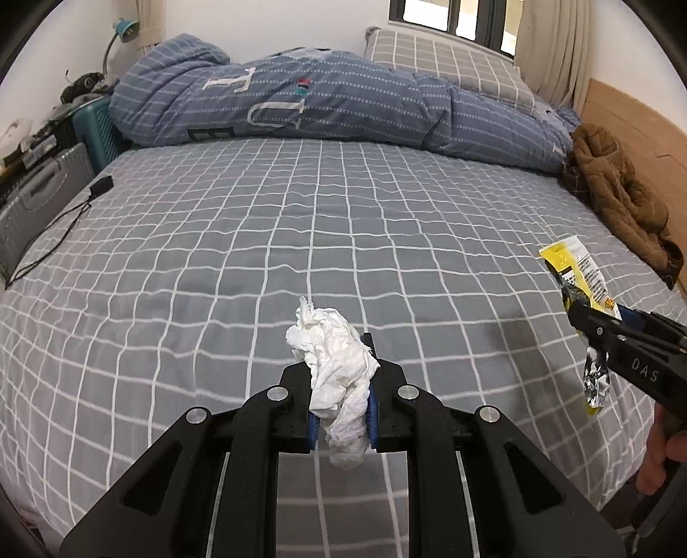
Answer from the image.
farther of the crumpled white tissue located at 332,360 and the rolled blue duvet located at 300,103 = The rolled blue duvet.
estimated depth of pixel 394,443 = 6.2 cm.
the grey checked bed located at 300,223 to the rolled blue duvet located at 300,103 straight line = 42.4 cm.
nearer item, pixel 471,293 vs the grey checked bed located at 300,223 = Pixel 471,293.
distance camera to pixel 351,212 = 37.8 cm.
